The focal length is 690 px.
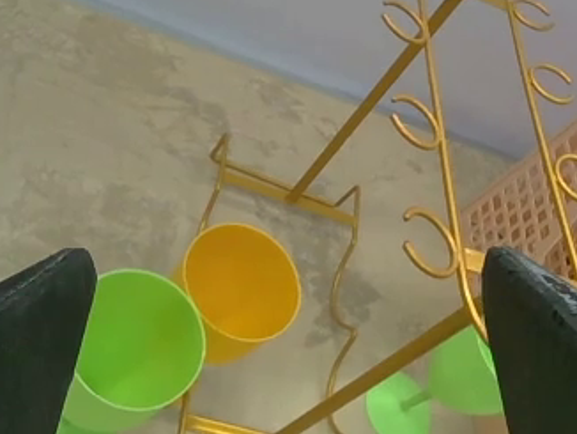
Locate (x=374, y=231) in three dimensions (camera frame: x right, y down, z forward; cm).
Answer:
(9.7, 1.5, 78.0)

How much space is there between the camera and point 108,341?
1.533 ft

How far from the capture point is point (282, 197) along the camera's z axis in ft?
2.41

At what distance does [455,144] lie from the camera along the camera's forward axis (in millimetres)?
943

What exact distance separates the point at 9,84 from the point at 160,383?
13.89 inches

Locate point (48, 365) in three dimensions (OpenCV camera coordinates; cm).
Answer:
(-4.3, 2.6, 12.9)

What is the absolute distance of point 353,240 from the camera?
2.467 ft

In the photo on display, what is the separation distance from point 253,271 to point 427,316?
0.31 metres

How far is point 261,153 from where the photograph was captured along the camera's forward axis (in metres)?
0.75

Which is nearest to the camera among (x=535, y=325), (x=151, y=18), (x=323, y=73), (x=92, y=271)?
(x=535, y=325)

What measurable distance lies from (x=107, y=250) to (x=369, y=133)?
1.257 ft

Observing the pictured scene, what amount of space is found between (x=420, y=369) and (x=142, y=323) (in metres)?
0.35

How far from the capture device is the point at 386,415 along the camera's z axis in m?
0.66

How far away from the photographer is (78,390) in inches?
14.99

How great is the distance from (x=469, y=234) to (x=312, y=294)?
9.62 inches

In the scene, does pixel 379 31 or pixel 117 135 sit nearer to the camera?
pixel 117 135

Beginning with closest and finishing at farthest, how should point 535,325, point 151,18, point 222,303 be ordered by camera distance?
point 535,325
point 222,303
point 151,18

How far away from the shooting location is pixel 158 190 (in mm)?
665

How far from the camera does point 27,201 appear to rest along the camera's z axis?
59.6 centimetres

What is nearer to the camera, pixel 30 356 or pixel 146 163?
pixel 30 356

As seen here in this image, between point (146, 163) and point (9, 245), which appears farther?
point (146, 163)

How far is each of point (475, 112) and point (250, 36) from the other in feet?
1.12

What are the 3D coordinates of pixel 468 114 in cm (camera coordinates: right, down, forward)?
(25.3, -14.4, 94.8)
